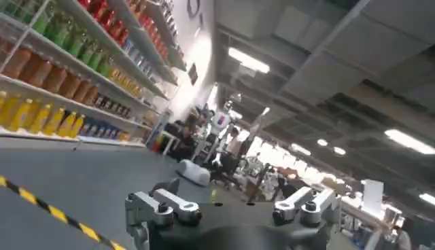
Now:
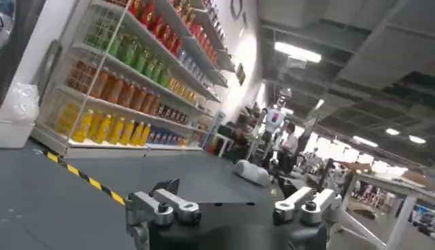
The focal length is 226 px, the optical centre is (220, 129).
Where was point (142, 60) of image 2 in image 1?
[78, 43]
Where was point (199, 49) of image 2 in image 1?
[148, 42]
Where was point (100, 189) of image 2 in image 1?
[4, 185]
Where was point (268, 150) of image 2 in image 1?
[212, 151]
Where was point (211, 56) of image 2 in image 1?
[161, 51]
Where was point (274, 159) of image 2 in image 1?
[216, 160]
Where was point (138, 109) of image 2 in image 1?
[70, 96]
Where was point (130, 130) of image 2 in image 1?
[58, 119]
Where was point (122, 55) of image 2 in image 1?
[53, 34]
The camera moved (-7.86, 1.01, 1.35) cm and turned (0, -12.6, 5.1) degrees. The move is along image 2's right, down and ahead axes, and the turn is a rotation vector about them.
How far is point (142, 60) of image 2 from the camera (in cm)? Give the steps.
Same point in image 1: (78, 43)
Lens distortion: small
Corrected for the turn = (78, 43) rotated by (0, 12.6, -5.1) degrees = (134, 62)
Disparity in x = 134 - 142 = -8 px, too small to triangulate
Depth ≈ 179.6 cm
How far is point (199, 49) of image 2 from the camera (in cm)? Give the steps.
Same point in image 1: (148, 42)
Lens distortion: small
Corrected for the turn = (148, 42) rotated by (0, 12.6, -5.1) degrees = (193, 50)
Disparity in x = 193 - 199 = -6 px, too small to triangulate
Depth ≈ 262.5 cm
